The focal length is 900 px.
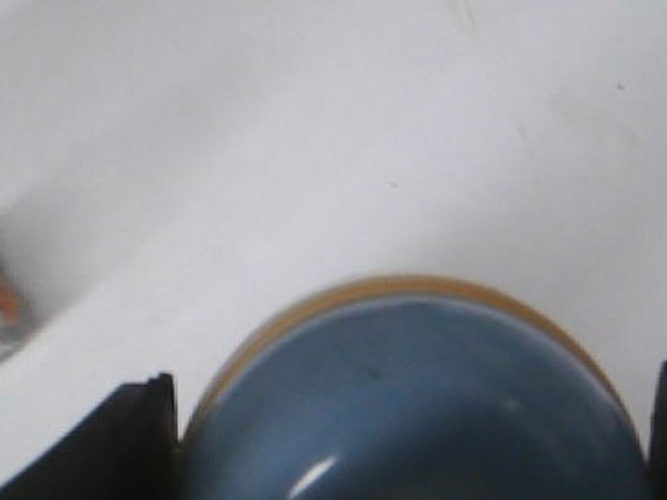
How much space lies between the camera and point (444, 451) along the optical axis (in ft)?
0.292

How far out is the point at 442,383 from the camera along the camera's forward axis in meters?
0.091

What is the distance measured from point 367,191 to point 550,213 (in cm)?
5.7

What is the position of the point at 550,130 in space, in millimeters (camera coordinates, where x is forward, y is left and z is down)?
(278, -68, -38)

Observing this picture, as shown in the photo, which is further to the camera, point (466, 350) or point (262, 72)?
point (262, 72)

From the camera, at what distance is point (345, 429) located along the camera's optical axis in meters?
0.090

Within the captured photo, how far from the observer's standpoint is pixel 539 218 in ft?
0.894

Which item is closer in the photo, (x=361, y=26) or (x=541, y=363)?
(x=541, y=363)

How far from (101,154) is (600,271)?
15.7 centimetres

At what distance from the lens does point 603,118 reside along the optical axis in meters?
0.278

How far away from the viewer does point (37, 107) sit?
288 mm

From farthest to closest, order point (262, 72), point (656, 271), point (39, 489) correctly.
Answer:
point (262, 72), point (656, 271), point (39, 489)

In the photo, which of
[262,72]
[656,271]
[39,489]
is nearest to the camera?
[39,489]

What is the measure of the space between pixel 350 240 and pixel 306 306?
16.8 cm

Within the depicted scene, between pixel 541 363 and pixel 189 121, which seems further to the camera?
pixel 189 121

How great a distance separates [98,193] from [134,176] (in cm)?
1.2

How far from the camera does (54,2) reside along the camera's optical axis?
296 millimetres

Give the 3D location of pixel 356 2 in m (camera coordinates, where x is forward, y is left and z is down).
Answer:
(0.291, -0.007, -0.080)

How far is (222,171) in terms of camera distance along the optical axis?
0.281m

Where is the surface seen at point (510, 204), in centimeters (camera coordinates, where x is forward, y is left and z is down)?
(27.4, -5.5, -1.4)

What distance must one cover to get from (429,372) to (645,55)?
22.4cm

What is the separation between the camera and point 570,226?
0.890ft

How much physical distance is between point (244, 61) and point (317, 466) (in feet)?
0.708
